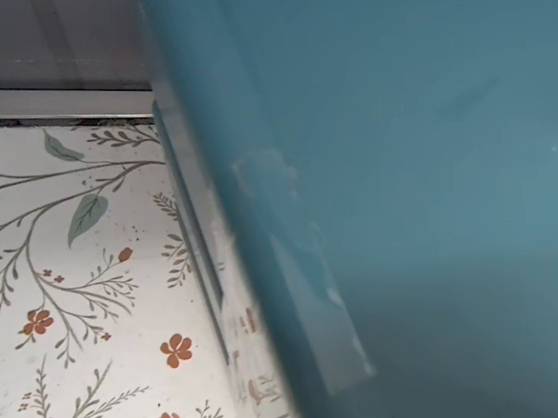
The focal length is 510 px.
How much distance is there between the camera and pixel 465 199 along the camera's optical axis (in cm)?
10.6

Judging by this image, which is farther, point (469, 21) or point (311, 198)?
point (469, 21)

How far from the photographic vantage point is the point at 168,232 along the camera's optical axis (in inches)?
13.55

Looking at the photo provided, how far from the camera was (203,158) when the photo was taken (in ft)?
0.348

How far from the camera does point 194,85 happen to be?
0.363 ft

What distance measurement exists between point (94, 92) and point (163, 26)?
298 millimetres

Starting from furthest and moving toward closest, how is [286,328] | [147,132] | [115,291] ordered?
[147,132] > [115,291] > [286,328]

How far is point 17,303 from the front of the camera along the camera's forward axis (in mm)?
324

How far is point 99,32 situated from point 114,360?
0.194 metres

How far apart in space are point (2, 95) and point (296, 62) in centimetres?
32.7

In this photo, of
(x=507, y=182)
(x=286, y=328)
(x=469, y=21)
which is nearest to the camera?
(x=286, y=328)

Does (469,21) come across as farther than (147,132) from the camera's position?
No

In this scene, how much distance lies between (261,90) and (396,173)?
0.033 metres

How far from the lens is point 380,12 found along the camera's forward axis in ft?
0.425

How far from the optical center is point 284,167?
10.1 centimetres

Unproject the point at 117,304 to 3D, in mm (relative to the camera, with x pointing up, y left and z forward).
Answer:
(-51, 85, 324)

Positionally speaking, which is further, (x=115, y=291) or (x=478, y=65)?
(x=115, y=291)

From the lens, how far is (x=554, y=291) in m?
0.096

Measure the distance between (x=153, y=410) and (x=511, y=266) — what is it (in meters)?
0.245

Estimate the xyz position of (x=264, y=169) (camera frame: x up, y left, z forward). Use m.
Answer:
(0.007, 0.002, 0.100)

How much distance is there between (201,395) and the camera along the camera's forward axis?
0.301 metres

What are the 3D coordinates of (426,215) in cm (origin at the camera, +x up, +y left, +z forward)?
(-0.1, -3.1, 10.4)

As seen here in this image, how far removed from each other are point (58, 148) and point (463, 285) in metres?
0.320
